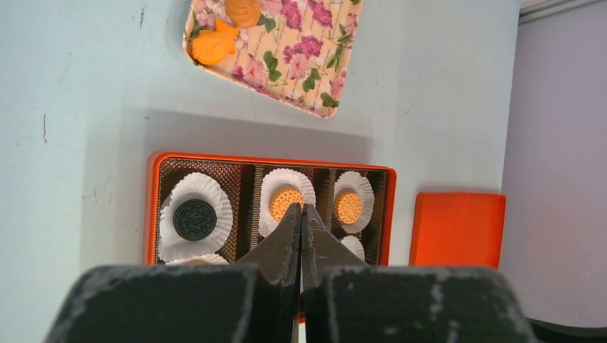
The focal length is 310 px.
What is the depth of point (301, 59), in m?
0.407
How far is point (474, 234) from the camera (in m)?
0.688
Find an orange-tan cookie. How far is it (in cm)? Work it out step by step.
Position in the image: (348, 204)
Endpoints: (348, 191), (348, 224)
Size in pixels = 224 - 191 = 33 px
Real size ~ 4.9 cm
Depth = focal length * real size / size in pixels = 310 * 4.9 / 33 = 46.0 cm
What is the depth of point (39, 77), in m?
0.269
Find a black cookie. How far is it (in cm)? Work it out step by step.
Position in the image: (195, 217)
Endpoints: (175, 226), (215, 213)
Size in pixels = sqrt((215 - 175)**2 + (226 - 213)**2) = 42 px
Real size ~ 4.4 cm
Depth = focal length * real size / size in pixels = 310 * 4.4 / 42 = 32.5 cm
